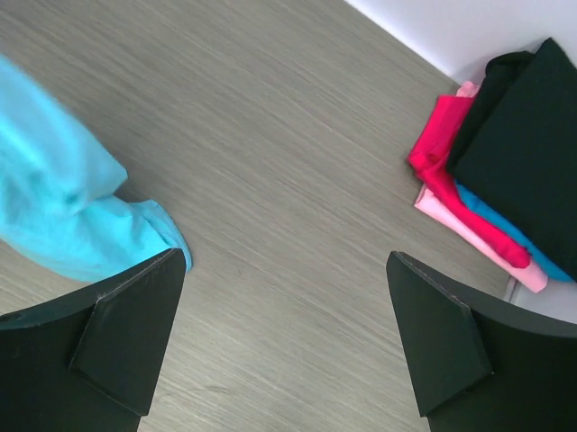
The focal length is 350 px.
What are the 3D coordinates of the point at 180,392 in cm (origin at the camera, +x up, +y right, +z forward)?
(-19.0, -11.7, 37.6)

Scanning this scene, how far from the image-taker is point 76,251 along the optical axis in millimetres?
313

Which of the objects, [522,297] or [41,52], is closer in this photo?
[41,52]

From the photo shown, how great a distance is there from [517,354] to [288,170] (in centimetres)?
40.4

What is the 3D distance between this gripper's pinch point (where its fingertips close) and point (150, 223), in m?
0.28

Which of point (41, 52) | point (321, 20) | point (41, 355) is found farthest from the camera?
point (321, 20)

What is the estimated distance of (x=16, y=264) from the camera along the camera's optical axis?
14.27 inches

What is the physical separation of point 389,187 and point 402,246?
0.08 m

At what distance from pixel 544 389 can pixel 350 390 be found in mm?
403

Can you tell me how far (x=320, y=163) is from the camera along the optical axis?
1.545 ft

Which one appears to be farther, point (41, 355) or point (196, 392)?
point (196, 392)

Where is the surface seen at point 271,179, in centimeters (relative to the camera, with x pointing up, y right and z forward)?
(4.6, -2.3, 45.0)

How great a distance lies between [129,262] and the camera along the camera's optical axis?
361mm

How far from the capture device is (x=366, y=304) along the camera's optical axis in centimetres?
44.7

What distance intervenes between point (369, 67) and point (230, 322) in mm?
408

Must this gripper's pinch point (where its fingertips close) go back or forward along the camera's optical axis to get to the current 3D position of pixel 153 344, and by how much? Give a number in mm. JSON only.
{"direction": "back", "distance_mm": 31}

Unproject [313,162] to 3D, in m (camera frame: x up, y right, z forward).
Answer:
(0.070, 0.031, 0.469)

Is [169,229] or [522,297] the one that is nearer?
[169,229]

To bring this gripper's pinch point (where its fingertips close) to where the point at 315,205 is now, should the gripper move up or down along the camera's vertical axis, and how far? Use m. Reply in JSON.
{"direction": "up", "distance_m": 0.031}

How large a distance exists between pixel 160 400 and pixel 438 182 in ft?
1.37

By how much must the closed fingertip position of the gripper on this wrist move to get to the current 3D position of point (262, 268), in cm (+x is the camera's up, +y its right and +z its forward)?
(-4.6, -3.0, 27.5)

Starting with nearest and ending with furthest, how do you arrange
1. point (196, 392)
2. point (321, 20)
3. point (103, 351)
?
point (103, 351), point (196, 392), point (321, 20)

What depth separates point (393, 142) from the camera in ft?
1.66

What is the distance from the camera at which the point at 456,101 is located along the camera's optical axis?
1.711 feet

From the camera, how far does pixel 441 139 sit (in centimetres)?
49.0

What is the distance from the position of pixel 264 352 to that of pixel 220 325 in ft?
0.20

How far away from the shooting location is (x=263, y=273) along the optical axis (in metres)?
0.42
